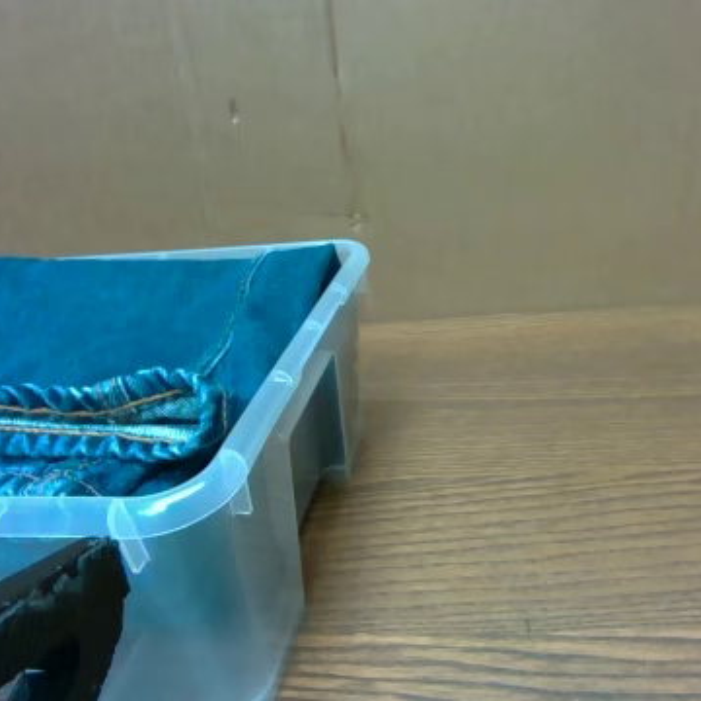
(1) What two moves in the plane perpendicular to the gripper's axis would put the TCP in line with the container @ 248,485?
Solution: 0.062 m left, 0.070 m down.
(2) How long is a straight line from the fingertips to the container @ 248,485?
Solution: About 0.149 m.
